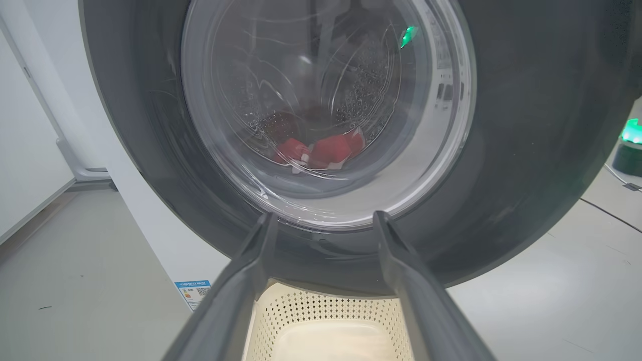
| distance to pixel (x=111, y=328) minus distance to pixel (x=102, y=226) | -17.0 cm |
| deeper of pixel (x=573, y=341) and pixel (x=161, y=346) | pixel (x=573, y=341) |
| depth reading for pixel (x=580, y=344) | 53.4 cm |
